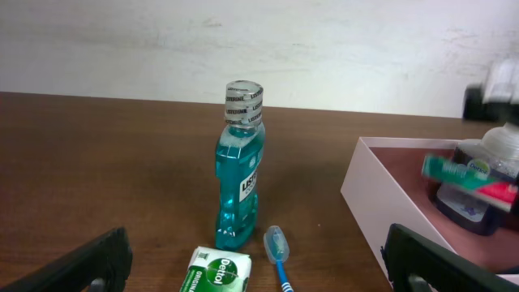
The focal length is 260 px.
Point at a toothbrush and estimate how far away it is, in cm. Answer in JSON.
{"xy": [274, 242], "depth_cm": 27.5}
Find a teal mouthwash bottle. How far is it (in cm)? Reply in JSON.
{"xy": [242, 138], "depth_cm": 22.4}
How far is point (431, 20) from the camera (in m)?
0.557
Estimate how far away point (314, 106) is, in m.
0.642
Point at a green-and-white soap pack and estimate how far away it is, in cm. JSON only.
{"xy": [219, 268], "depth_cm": 23.1}
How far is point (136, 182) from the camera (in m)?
0.362
